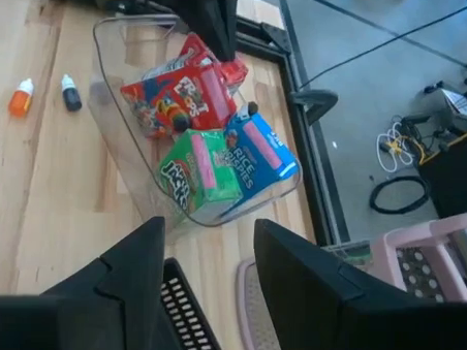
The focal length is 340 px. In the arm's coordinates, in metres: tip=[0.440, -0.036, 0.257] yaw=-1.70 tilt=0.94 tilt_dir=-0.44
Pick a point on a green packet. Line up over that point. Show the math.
Green packet: at (195, 170)
Going straight down, the gripper lands at: (88, 317)
Offset right in the image ≈ 0.058 m
Offset up in the image ≈ 0.111 m
Image right, in the arm's axes = (cos(yaw), sin(yaw)) = (cos(-1.70), sin(-1.70)) = (-0.129, -0.992)
Image up, in the arm's axes = (-sin(yaw), cos(yaw)) = (0.992, -0.129)
Move = offset right × image right + offset up × image up = 0.058 × (-0.129, -0.992) + 0.111 × (0.992, -0.129) = (0.103, -0.072) m
New position = tip + move = (0.440, -0.036) + (0.103, -0.072) = (0.543, -0.108) m
Length of the move = √(0.103² + (-0.072)²) = 0.126 m
Lined up already (within 0.02 m)? 0.126 ≥ 0.02, so no
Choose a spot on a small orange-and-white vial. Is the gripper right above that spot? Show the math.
Small orange-and-white vial: at (21, 99)
Going straight down, the gripper lands at: (88, 317)
Offset right in the image ≈ -0.111 m
Offset up in the image ≈ 0.220 m
Image right, in the arm's axes = (cos(yaw), sin(yaw)) = (cos(-1.70), sin(-1.70)) = (-0.129, -0.992)
Image up, in the arm's axes = (-sin(yaw), cos(yaw)) = (0.992, -0.129)
Move = offset right × image right + offset up × image up = -0.111 × (-0.129, -0.992) + 0.220 × (0.992, -0.129) = (0.233, 0.082) m
New position = tip + move = (0.440, -0.036) + (0.233, 0.082) = (0.673, 0.046) m
Length of the move = √(0.233² + 0.082²) = 0.247 m
Lined up (within 0.02 m)? 0.247 ≥ 0.02, so no
